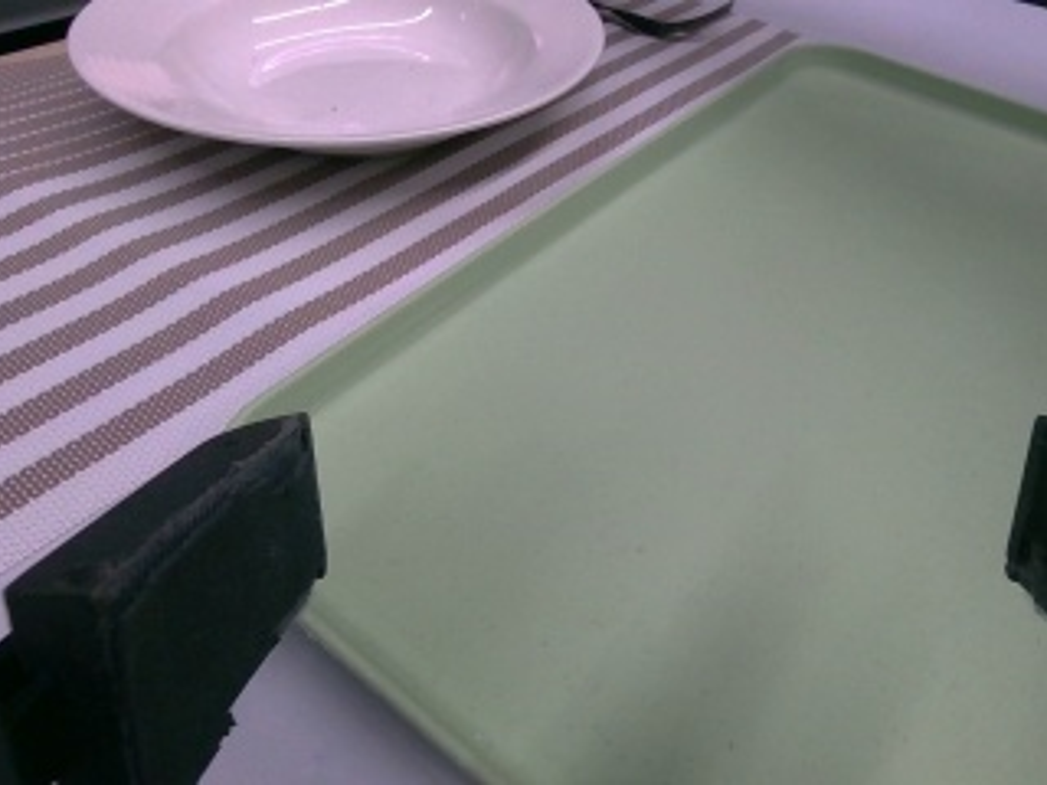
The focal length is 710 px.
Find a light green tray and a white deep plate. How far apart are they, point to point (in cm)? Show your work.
Light green tray: pixel (672, 433), depth ≈ 20.0 cm
White deep plate: pixel (305, 73), depth ≈ 32.6 cm
Difference in the image plane ≈ 22.3 cm
Depth difference = 32.6 - 20.0 = 12.6 cm
Straight-line distance = √(difference in the image plane² + depth difference²) = √(22.3² + 12.6²) = 25.6 cm
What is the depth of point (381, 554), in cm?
16.8
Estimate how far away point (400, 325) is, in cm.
21.3
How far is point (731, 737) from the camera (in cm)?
14.5
